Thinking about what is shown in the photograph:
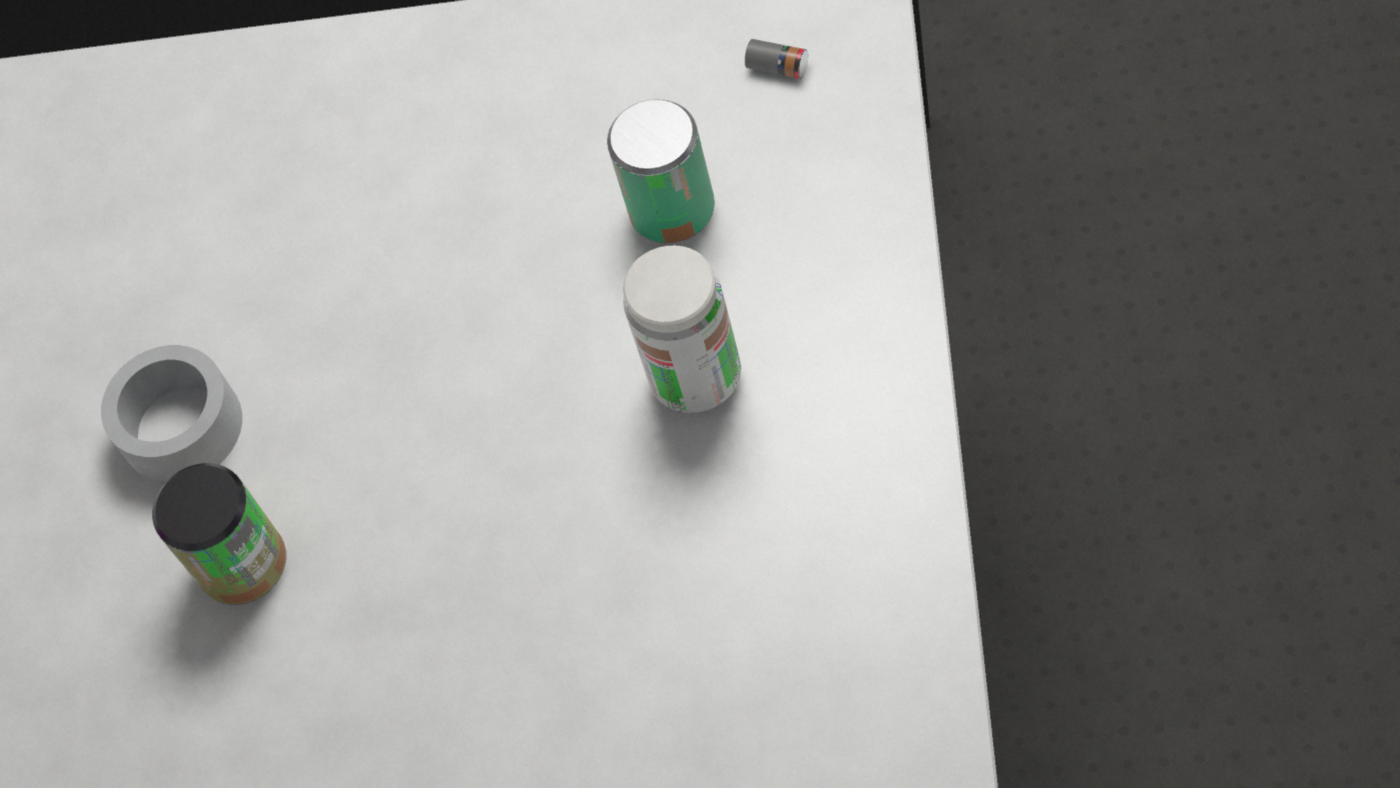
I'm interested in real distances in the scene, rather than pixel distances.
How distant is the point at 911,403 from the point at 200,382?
59.0 centimetres

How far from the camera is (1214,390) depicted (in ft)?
8.243

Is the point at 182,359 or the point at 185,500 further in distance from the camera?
the point at 182,359

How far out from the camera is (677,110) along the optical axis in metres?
1.836

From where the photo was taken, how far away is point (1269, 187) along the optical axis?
2.627m

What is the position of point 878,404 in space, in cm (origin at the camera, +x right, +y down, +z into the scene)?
(14.2, 0.8, 180.7)

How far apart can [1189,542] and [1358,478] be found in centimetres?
19.5

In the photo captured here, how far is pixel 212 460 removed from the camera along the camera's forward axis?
185.7 cm

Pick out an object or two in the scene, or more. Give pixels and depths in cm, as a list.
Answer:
- battery (776,58): 195.5 cm

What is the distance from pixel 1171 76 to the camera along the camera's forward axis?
2.720 m

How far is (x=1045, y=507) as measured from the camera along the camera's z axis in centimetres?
247.4

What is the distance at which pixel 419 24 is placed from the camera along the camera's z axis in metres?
2.060

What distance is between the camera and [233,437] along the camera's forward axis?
186.8cm

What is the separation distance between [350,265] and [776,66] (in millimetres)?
403

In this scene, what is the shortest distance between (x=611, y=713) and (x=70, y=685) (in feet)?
1.428

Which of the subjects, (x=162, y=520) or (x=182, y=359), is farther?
(x=182, y=359)

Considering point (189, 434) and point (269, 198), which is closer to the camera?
point (189, 434)

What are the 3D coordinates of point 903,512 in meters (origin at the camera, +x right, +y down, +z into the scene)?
(0.157, 0.092, 1.758)
